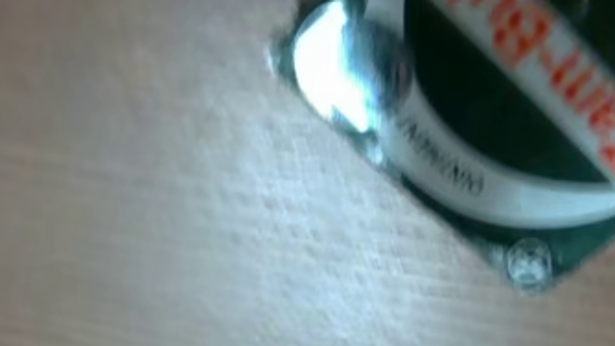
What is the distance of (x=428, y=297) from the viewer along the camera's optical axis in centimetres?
13.9

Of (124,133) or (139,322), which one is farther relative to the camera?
(139,322)

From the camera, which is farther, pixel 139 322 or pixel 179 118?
pixel 139 322

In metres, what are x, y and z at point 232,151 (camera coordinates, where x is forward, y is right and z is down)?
(0.131, -0.016, -0.004)

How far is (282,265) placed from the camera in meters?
0.143

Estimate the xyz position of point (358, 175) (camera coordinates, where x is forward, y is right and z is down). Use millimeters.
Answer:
(127, 11, 1)

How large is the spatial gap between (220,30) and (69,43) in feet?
0.106

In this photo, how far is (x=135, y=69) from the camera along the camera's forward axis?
0.127 m

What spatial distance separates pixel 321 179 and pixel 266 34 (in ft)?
0.106

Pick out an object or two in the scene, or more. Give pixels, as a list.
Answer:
- round green Zam-Buk tin (593, 70)

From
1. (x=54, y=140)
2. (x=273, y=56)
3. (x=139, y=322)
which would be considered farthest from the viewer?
(x=139, y=322)

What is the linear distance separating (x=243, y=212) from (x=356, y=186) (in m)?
0.027

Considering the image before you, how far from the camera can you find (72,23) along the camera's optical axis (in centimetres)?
12.6

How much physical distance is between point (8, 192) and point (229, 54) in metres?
0.069

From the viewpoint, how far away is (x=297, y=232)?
0.138 meters

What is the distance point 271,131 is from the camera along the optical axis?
127 mm

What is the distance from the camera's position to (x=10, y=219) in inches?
6.07

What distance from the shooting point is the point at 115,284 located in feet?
0.516
